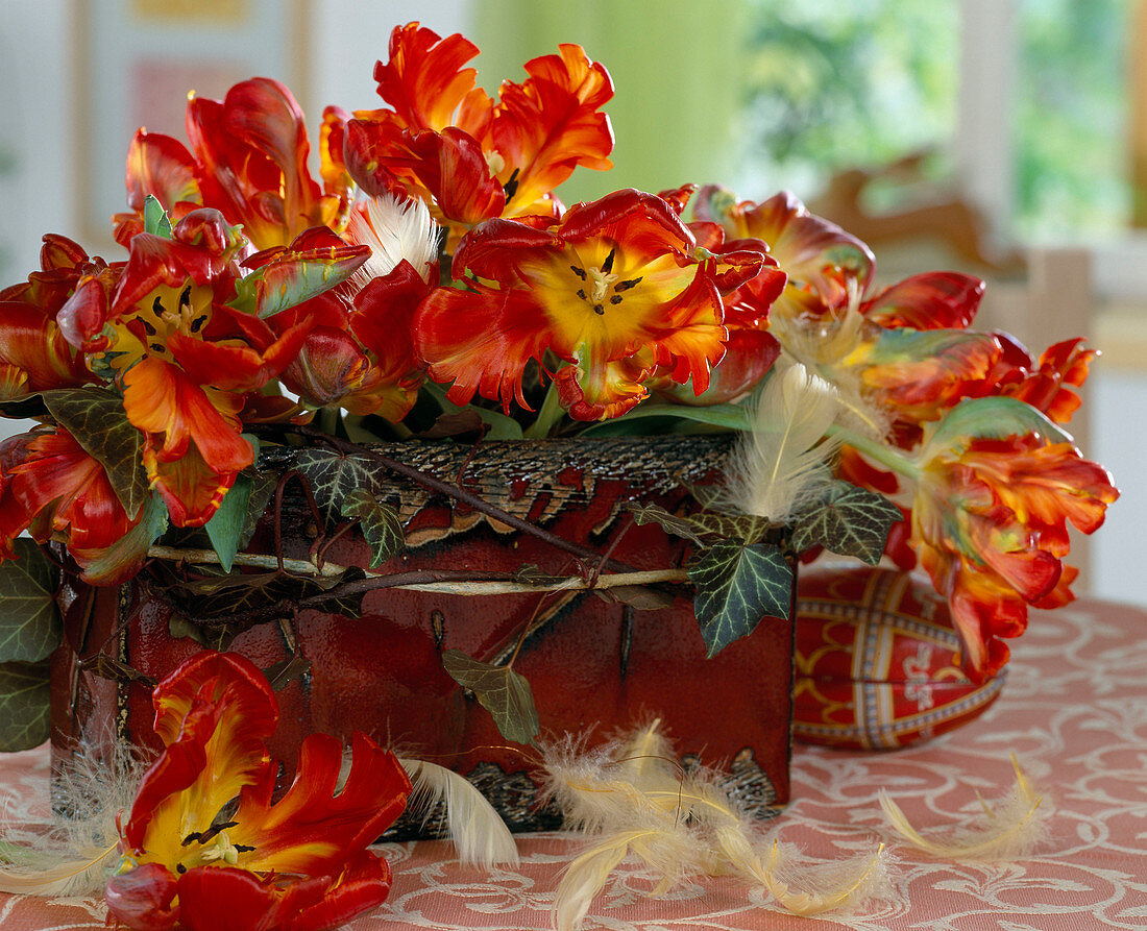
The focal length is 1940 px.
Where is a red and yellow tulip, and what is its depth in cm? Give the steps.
Location: (583, 303)
Edges: (417, 332), (761, 266)
Apparent span = sqrt((761 - 417)^2 + (332 - 266)^2) = 350 px
Physical span: about 11.0 cm
Distance from the camera = focal length * physical span / apparent span = 1940 * 11.0 / 350 = 61.0 cm
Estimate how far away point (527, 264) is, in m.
0.600
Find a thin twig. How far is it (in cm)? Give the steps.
Location: (423, 578)
Edges: (148, 555), (685, 578)
Apparent span = sqrt((685 - 148)^2 + (578 - 555)^2) = 537 px
Physical span: about 17.8 cm
Distance from the camera = focal length * physical span / apparent span = 1940 * 17.8 / 537 = 64.3 cm
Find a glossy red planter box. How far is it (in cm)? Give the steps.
Location: (414, 632)
Edges: (58, 655), (787, 620)
Apparent span = sqrt((787 - 58)^2 + (655 - 620)^2) = 730 px
Physical span: about 25.0 cm
Distance from the camera = focal length * physical span / apparent span = 1940 * 25.0 / 730 = 66.4 cm
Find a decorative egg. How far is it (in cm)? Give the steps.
Location: (878, 661)
Edges: (798, 594), (958, 725)
Apparent span = sqrt((958 - 798)^2 + (725 - 594)^2) = 207 px
Physical span: about 8.4 cm
Distance from the camera = focal length * physical span / apparent span = 1940 * 8.4 / 207 = 78.7 cm
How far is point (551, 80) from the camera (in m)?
0.647
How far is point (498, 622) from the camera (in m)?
0.665
